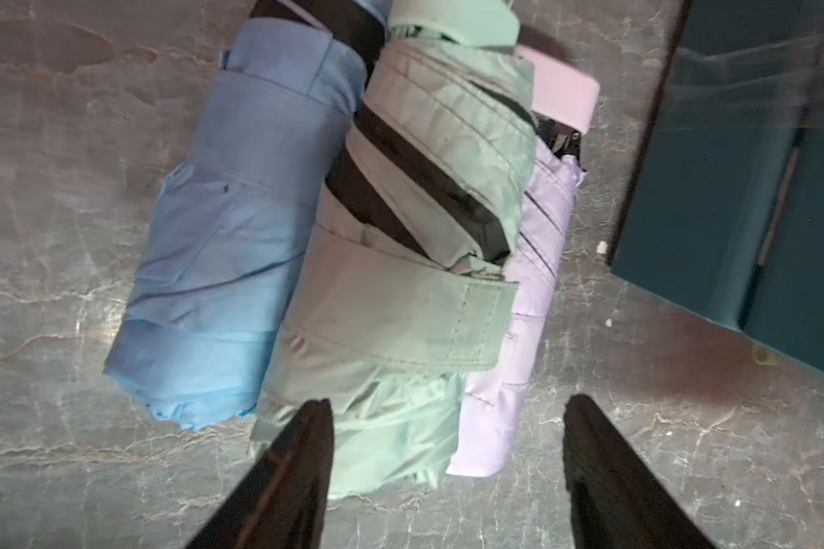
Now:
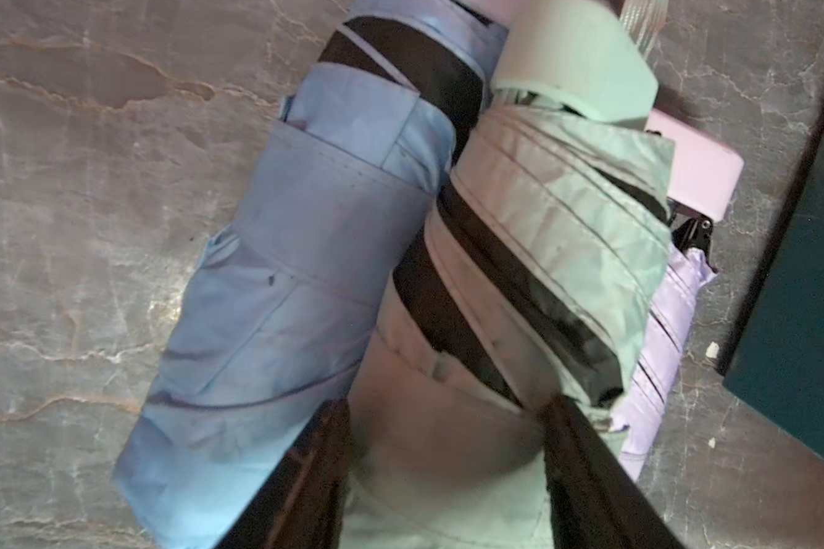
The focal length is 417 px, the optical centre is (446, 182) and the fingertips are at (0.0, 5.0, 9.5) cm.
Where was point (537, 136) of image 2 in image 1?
[423, 58]
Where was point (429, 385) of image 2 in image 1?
[359, 250]
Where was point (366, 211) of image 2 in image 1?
[299, 130]
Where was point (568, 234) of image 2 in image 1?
[452, 128]
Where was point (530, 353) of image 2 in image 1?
[435, 220]
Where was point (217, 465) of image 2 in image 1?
[196, 335]
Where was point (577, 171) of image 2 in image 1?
[455, 82]
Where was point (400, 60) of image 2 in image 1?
[315, 10]
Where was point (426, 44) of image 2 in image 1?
out of view
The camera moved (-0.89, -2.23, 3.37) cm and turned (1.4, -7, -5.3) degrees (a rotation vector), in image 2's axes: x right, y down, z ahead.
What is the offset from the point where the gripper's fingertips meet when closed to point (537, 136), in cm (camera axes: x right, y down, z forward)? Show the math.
In image 1: (423, 58)
Lens distortion: small, but non-square pixels can throw off triangulation
Depth ≈ 9.3 cm
Right of the camera = (x − centre x) × depth ÷ focal length = (537 − 446) × 9.3 ÷ 417 = 2.0 cm
Down from the camera = (y − centre y) × depth ÷ focal length = (136 − 182) × 9.3 ÷ 417 = -1.0 cm
From the fingertips = (right, down, depth) − fingertips = (2.0, -1.0, 9.3) − (0.0, 5.0, 9.5) = (2.0, -6.0, -0.2) cm
Between the fingers? no
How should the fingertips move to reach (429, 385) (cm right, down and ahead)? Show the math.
In image 1: (359, 250)
Lens distortion: small
Corrected for the turn = (359, 250) rotated by (-1.4, 7, 5.3) degrees = (405, 253)
Parallax in y = 253 − 385 = -132 px
Pixels from centre = 253 − 182 = 71 px
Depth = (focal length × move down − pixels from centre × move ahead) ÷ parallax = (417 × (-2.23) − 71 × 3.37) ÷ (-132) = (-929.91 − 239.27) ÷ (-132) = -1169.18 ÷ (-132) = 8.9 cm
Right of the camera ≈ -0.4 cm
Down from the camera ≈ 4.1 cm
From the fingertips = (right, down, depth) − fingertips = (-0.4, 4.1, 8.9) − (0.0, 5.0, 9.5) = (-0.4, -0.9, -0.6) cm
Between the fingers? maybe
